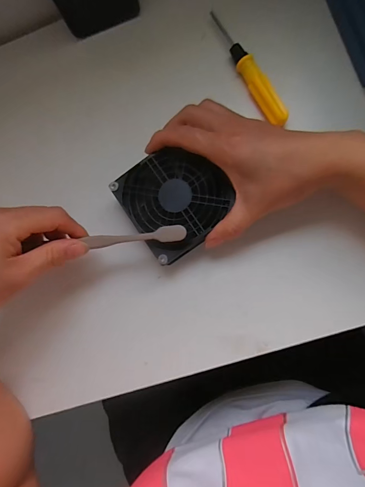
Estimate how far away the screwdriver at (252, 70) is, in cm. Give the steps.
Opposite edges: (212, 10), (283, 126)
Physical size across the view ~ 13.2 cm
Size in the image = sqrt((283 - 212)**2 + (126 - 10)**2) = 136 px
Focal length ~ 310 px
Depth = focal length * physical size / size in the image = 310 * 13.2 / 136 = 30.1 cm
